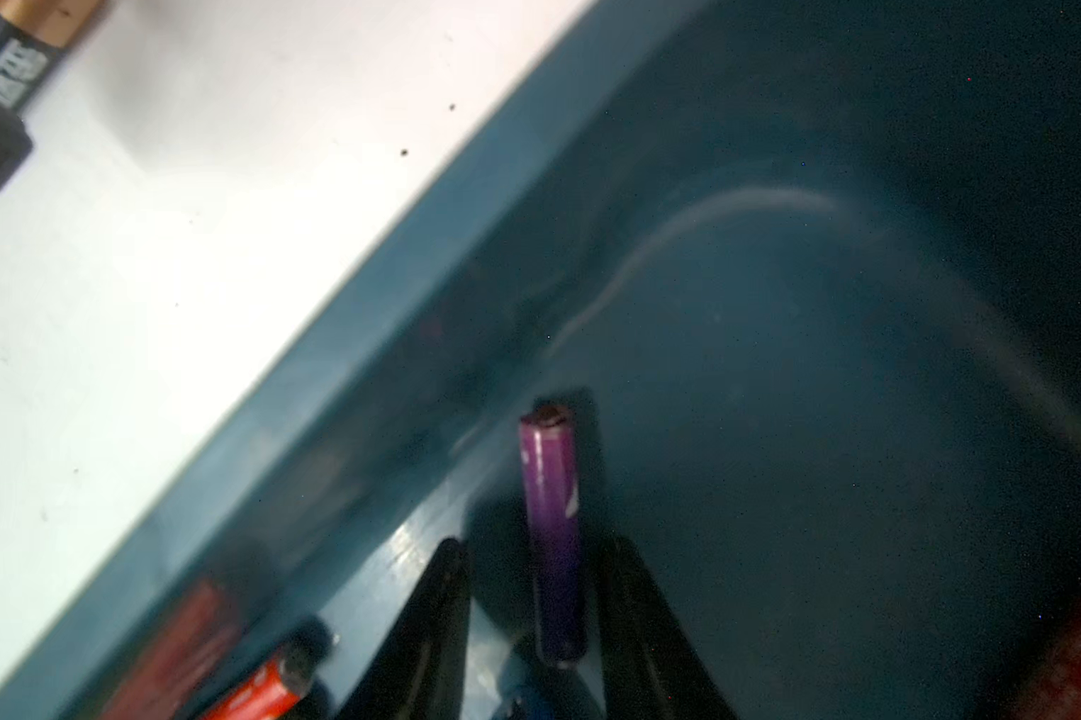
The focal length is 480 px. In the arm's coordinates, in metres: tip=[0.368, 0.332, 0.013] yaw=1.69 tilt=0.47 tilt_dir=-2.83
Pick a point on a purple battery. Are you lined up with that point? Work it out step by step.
Purple battery: at (551, 517)
Where the gripper would land: (525, 566)
Offset right in the picture ≈ 0.006 m
Offset up in the picture ≈ 0.012 m
Picture right, in the arm's axes = (cos(yaw), sin(yaw)) = (cos(1.69), sin(1.69)) = (-0.119, 0.993)
Picture up, in the arm's axes = (-sin(yaw), cos(yaw)) = (-0.993, -0.119)
Move = offset right * picture right + offset up * picture up = 0.006 * (-0.119, 0.993) + 0.012 * (-0.993, -0.119) = (-0.013, 0.005) m
Goal = tip + move = (0.368, 0.332) + (-0.013, 0.005) = (0.355, 0.337) m
Length of the move = sqrt((-0.013)^2 + 0.005^2) = 0.014 m
Lined up (within 0.02 m)? 0.014 < 0.02, so yes
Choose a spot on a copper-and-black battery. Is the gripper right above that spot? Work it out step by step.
Copper-and-black battery: at (25, 27)
Where the gripper would land: (525, 566)
Offset right in the picture ≈ -0.098 m
Offset up in the picture ≈ 0.099 m
Picture right, in the arm's axes = (cos(yaw), sin(yaw)) = (cos(1.69), sin(1.69)) = (-0.119, 0.993)
Picture up, in the arm's axes = (-sin(yaw), cos(yaw)) = (-0.993, -0.119)
Move = offset right * picture right + offset up * picture up = -0.098 * (-0.119, 0.993) + 0.099 * (-0.993, -0.119) = (-0.087, -0.109) m
Goal = tip + move = (0.368, 0.332) + (-0.087, -0.109) = (0.281, 0.223) m
Length of the move = sqrt((-0.087)^2 + (-0.109)^2) = 0.139 m
Lined up (within 0.02 m)? 0.139 >= 0.02, so no
